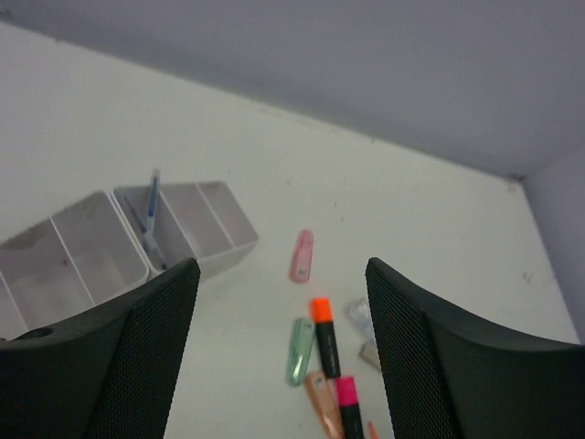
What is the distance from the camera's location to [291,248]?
0.535 metres

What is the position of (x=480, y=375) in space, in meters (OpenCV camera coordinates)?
(0.033, 0.028, 0.064)

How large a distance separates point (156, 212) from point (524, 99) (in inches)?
28.13

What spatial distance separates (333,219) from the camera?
0.593m

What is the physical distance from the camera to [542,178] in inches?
35.02

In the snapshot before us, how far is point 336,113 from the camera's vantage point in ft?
2.358

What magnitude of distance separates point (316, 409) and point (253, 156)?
0.381 m

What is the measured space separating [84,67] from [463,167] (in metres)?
0.767

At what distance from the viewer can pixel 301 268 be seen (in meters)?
0.514

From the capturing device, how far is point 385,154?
723 millimetres

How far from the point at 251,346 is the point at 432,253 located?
0.380 m

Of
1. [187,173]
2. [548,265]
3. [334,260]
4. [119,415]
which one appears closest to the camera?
[119,415]

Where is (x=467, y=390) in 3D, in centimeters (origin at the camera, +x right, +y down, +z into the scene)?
(3.3, 3.3, 6.9)

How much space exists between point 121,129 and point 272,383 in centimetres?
40.7

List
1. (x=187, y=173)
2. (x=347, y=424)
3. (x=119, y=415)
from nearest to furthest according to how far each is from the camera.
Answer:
(x=119, y=415) < (x=347, y=424) < (x=187, y=173)

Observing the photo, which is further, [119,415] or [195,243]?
[195,243]

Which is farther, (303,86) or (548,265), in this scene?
(548,265)

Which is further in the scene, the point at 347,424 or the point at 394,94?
the point at 394,94

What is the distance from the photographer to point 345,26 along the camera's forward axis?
558 mm

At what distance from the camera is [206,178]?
530 millimetres

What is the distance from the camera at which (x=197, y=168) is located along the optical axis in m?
0.532

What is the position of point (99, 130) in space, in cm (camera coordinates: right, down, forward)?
(-27.9, -12.9, 49.5)

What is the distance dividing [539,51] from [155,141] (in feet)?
2.133
